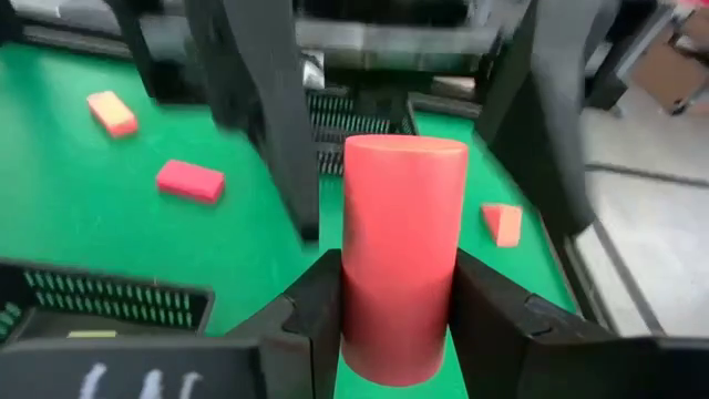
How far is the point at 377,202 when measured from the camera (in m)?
0.079

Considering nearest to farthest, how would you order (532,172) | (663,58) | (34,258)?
(532,172)
(34,258)
(663,58)

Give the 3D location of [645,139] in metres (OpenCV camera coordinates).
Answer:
(2.009, -0.441, 2.495)

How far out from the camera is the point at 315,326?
6.3cm

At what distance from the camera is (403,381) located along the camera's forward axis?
0.090m

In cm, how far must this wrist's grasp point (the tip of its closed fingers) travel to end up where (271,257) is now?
25.9

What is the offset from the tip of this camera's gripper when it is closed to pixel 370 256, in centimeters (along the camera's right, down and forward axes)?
(-0.8, -0.6, -2.6)

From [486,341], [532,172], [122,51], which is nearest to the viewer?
[486,341]

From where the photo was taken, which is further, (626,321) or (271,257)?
(626,321)

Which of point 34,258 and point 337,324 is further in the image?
point 34,258

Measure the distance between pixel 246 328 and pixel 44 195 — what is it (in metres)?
0.397

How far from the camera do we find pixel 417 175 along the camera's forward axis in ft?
0.249

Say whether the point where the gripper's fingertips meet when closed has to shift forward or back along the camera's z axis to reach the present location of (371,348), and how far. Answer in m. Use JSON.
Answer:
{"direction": "back", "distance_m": 0.021}

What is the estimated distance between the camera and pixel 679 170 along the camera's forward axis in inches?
91.30

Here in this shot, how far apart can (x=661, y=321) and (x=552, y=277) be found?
154.3 centimetres

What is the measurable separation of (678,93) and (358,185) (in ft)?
12.632

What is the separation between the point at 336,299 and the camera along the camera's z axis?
0.082m

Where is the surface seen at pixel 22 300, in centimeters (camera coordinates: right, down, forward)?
(-24.7, 7.3, 26.4)

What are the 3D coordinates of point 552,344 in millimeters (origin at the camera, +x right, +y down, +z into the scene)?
(30, 22, 54)

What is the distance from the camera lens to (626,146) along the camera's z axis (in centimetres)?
236.9

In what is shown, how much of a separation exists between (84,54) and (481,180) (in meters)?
0.570

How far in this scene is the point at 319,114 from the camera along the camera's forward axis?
475 mm

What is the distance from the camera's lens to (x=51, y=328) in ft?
0.879

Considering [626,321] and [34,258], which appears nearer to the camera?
[34,258]

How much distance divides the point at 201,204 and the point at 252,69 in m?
0.322

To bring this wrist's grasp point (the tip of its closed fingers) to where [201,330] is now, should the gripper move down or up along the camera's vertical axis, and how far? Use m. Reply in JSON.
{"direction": "down", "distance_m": 0.071}
